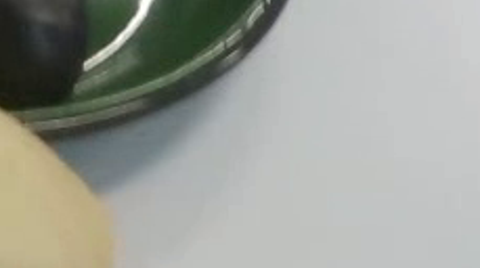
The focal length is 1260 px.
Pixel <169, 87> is 0.033 m above the tabletop.
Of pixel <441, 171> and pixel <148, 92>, pixel <148, 92> is higher.
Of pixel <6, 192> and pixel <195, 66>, pixel <6, 192> is higher.
